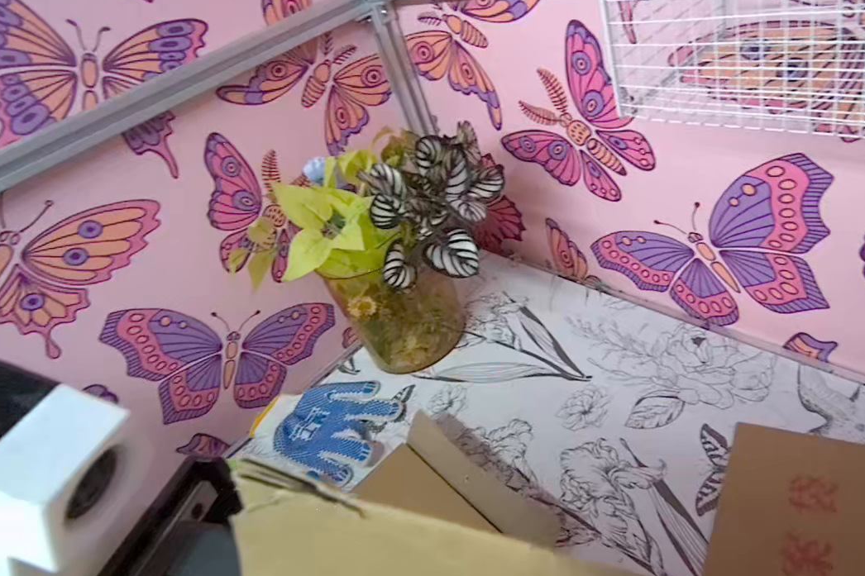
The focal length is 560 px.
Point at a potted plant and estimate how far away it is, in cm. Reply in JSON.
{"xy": [386, 213], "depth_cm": 58.2}
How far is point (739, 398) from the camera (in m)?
0.586
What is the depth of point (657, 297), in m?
0.738
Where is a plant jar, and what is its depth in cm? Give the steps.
Position in the image: (408, 323)
Endpoints: (354, 326), (463, 310)
Apparent size = √((463 - 354)² + (326 - 310)²) = 110 px
Physical size ≈ 14.7 cm
Distance from the camera = focal length · physical size / apparent size = 560 · 14.7 / 110 = 74.8 cm
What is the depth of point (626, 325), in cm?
71.7
